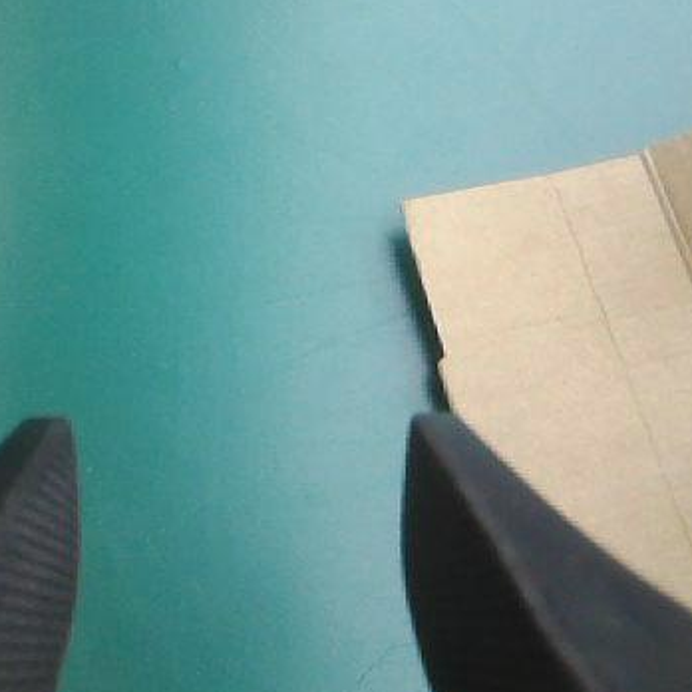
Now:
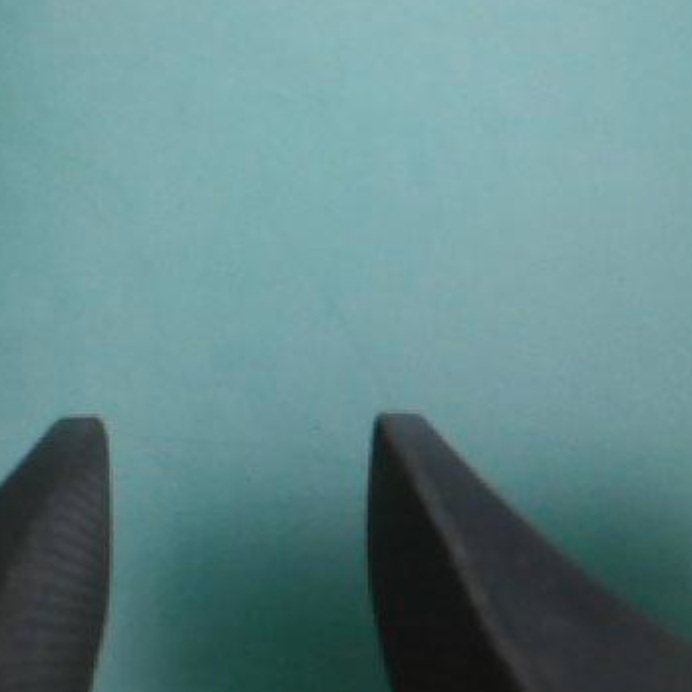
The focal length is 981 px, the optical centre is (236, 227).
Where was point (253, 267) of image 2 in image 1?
[435, 53]
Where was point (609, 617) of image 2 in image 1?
on the gripper
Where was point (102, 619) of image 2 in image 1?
on the gripper
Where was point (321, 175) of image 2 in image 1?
out of view
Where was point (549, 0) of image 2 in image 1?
out of view
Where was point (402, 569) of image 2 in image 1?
on the gripper
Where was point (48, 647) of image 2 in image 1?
on the gripper
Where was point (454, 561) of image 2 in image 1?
on the gripper
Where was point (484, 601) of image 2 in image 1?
on the gripper
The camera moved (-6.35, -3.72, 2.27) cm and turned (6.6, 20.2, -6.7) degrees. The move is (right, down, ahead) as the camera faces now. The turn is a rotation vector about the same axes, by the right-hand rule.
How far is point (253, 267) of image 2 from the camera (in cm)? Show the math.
In image 1: (435, 53)
Lens distortion: small
With the camera's turn undone = (435, 53) rotated by (-6.6, -20.2, 6.7) degrees = (97, 173)
Shift in x = 97 - 253 = -156 px
Pixels from centre = 97 - 236 = -139 px
Depth = (focal length * move right - pixels from centre * move ahead) / shift = (981 * (-6.35) - (-139) * 2.27) / (-156) = (-6229.35 - (-315.53)) / (-156) = -5913.82 / (-156) = 37.9 cm
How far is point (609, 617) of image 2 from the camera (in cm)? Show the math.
In image 1: it moves with the camera, so can't triangulate
Depth ≈ 7.5 cm
